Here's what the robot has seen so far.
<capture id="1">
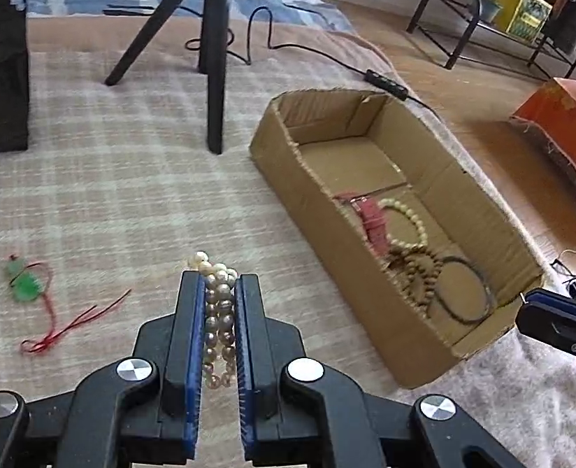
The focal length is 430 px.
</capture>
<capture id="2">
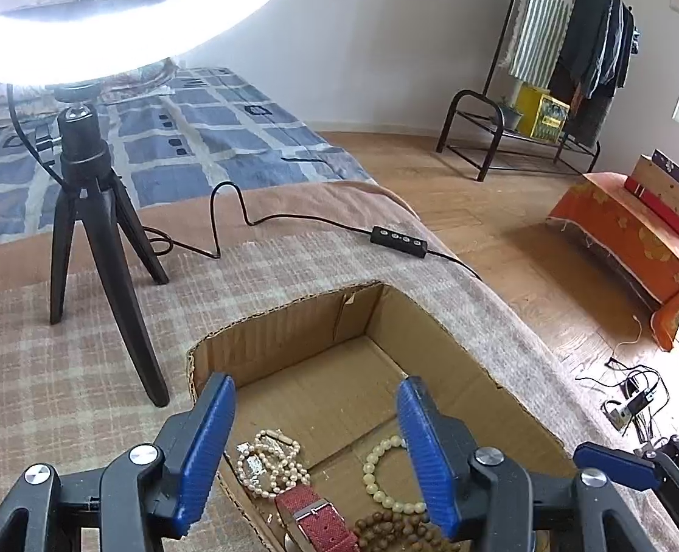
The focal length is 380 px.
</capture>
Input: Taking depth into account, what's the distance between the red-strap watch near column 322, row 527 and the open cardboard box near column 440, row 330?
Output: ~16.2 centimetres
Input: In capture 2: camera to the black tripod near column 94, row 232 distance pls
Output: ~18.7 centimetres
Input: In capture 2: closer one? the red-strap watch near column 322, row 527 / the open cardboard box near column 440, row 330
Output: The red-strap watch
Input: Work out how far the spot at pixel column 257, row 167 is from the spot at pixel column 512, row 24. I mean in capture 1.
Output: ~215.9 centimetres
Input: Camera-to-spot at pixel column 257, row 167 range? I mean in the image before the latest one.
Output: ~38.8 centimetres
